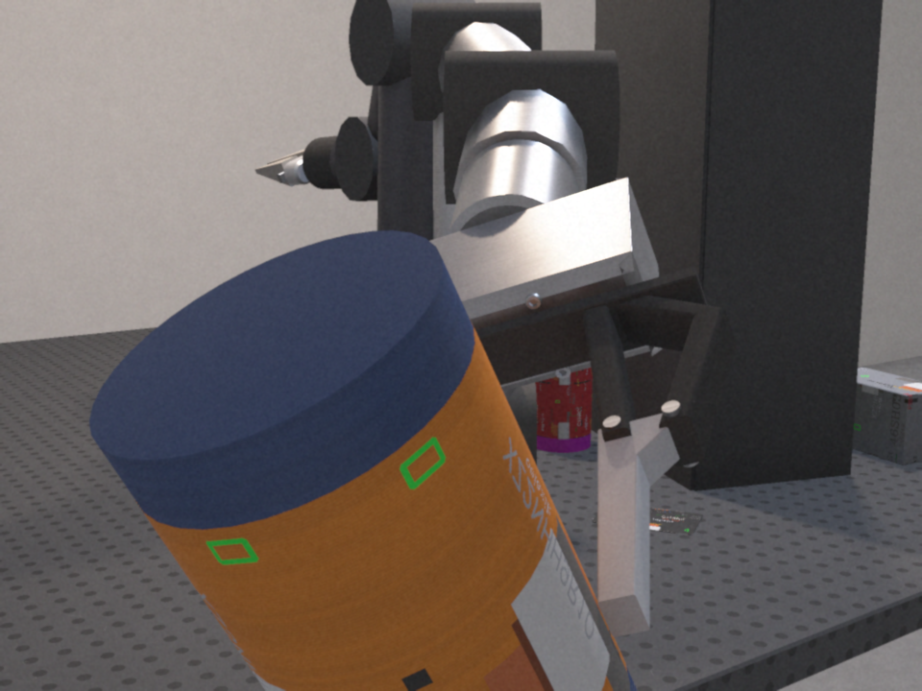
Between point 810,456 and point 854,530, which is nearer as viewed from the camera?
point 854,530

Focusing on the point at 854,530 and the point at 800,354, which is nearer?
the point at 854,530

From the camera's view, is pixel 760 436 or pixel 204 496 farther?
pixel 760 436

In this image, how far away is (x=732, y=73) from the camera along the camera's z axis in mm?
963

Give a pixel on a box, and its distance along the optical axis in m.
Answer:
(888,416), 1.118 m

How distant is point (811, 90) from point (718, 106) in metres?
0.09

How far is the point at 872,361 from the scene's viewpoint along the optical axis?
17.225 feet

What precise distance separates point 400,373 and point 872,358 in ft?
17.84

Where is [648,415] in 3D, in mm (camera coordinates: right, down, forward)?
(187, 69, 1103)

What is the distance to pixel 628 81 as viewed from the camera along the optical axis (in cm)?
110.4

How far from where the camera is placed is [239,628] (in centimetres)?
19.6

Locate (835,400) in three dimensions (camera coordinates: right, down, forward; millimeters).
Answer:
(357, 53, 1056)

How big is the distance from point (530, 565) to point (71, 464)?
100.0 cm

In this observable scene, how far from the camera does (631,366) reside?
3.721 ft

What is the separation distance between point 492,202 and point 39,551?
637mm

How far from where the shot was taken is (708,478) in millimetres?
1030

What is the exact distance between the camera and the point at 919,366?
5.22m

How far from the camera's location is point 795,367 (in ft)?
3.40
